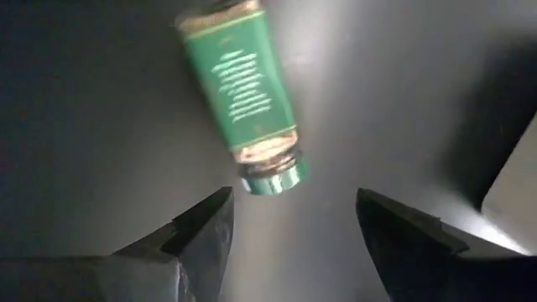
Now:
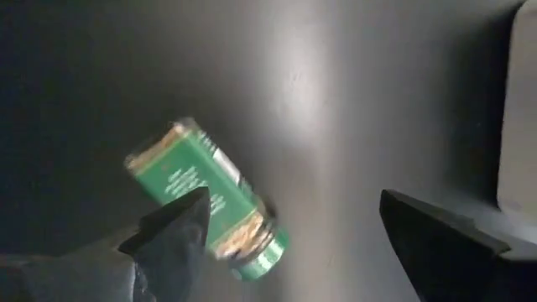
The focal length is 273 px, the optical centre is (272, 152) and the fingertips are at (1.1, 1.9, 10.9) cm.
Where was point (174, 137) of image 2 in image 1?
[243, 12]
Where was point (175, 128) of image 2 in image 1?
[247, 3]
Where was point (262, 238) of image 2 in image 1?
[283, 160]
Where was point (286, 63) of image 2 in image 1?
out of view
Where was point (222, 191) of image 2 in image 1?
[272, 94]
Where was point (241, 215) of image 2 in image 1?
[279, 126]
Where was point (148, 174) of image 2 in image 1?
[203, 41]
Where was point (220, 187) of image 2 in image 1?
[270, 89]
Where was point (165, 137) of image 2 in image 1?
[234, 8]
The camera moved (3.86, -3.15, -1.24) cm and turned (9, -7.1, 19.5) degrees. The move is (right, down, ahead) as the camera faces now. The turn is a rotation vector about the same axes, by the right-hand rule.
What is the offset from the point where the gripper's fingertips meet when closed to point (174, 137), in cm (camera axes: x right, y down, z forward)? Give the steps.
In image 1: (243, 12)
Lens distortion: small
Corrected for the turn = (243, 12) rotated by (-9, 7.1, -19.5) degrees = (242, 74)
Shift in x = 242 − 174 = 68 px
Pixels from centre = 242 − 272 = -30 px
Depth = (focal length × move right − pixels from centre × move ahead) / shift = (273 × 3.86 − (-30) × (-1.24)) / 68 = (1053.78 − 37.2) / 68 = 1016.58 / 68 = 14.9 cm
Right of the camera = (x − centre x) × depth / focal length = (174 − 272) × 14.9 / 273 = -5.3 cm
Down from the camera = (y − centre y) × depth / focal length = (137 − 152) × 14.9 / 273 = -0.8 cm
Offset = (right, down, depth) − fingertips = (-5.3, -0.8, 14.9) − (1.1, 1.9, 10.9) = (-6.4, -2.7, 4.0) cm
Would the fingertips close on that exact spot? no
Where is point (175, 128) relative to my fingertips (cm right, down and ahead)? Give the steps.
In image 1: (247, 3)
Lens distortion: small
Corrected for the turn = (247, 3) rotated by (-9, 7.1, -19.5) degrees = (243, 65)
Shift in x = 243 − 175 = 68 px
Pixels from centre = 243 − 272 = -29 px
Depth = (focal length × move right − pixels from centre × move ahead) / shift = (273 × 3.86 − (-29) × (-1.24)) / 68 = (1053.78 − 35.96) / 68 = 1017.82 / 68 = 15.0 cm
Right of the camera = (x − centre x) × depth / focal length = (175 − 272) × 15.0 / 273 = -5.3 cm
Down from the camera = (y − centre y) × depth / focal length = (128 − 152) × 15.0 / 273 = -1.3 cm
Offset = (right, down, depth) − fingertips = (-5.3, -1.3, 15.0) − (1.1, 1.9, 10.9) = (-6.4, -3.2, 4.1) cm
Would the fingertips close on that exact spot? no
